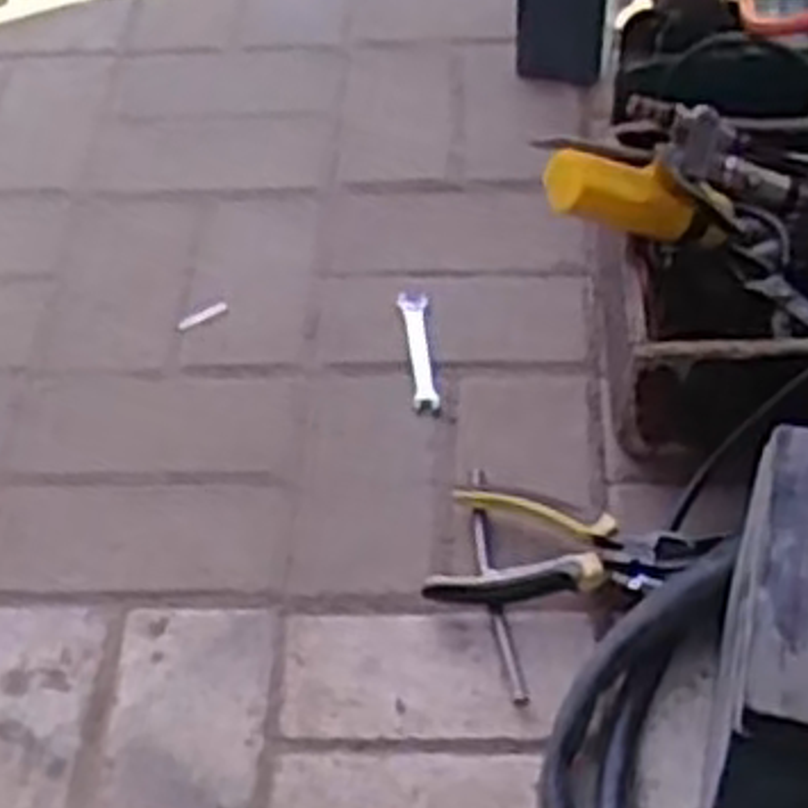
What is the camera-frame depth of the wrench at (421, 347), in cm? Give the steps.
Edge pixels: (411, 291), (428, 416)
True size parallel to the image plane ≈ 8.7 cm
Size in the image = √((428 - 411)² + (416 - 291)²) = 126 px
Focal length ≈ 1460 px
Depth = focal length × true size / size in the image = 1460 × 8.7 / 126 = 100.8 cm
